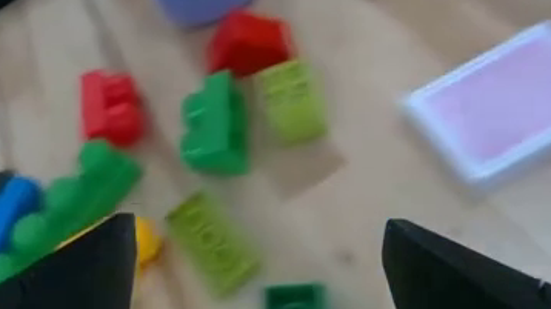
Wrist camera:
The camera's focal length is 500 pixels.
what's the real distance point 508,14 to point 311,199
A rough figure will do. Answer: 7 inches.
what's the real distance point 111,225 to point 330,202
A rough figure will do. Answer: 8 inches.
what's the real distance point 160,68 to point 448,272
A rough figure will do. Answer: 14 inches.
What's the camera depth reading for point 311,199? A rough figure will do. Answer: 12 inches.
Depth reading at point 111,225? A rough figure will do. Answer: 4 inches.
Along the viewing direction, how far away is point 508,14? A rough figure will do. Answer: 13 inches.
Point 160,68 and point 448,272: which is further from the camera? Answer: Point 160,68.
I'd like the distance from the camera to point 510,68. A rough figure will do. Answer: 12 inches.
